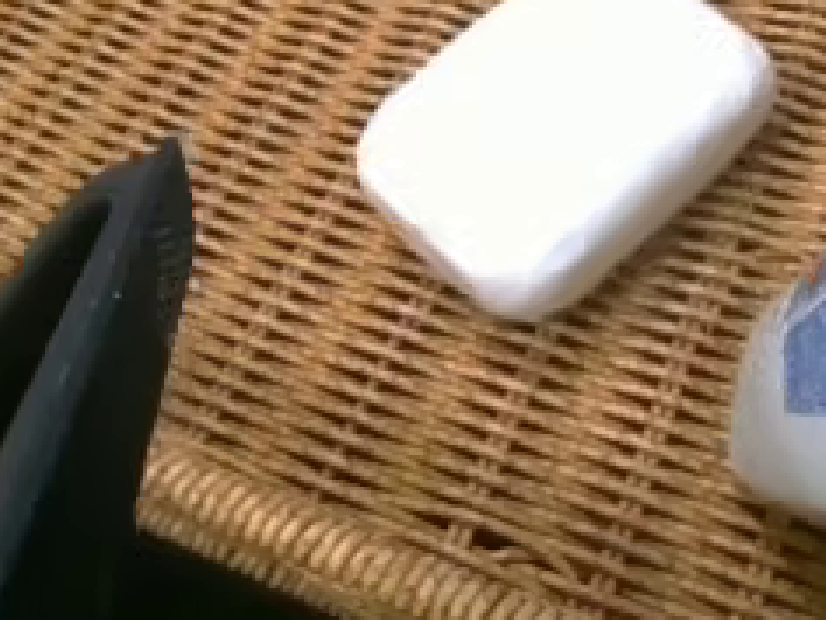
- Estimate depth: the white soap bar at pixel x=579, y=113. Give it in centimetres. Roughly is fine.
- 24 cm.
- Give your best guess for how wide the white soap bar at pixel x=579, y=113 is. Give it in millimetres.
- 82 mm.
